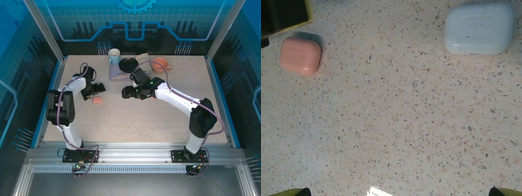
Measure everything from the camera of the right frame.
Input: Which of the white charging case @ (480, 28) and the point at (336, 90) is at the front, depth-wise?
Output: The white charging case @ (480, 28)
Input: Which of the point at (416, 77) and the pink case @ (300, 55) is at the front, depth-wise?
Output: The point at (416, 77)
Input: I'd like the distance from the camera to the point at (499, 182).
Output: 209 mm
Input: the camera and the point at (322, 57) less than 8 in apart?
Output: No
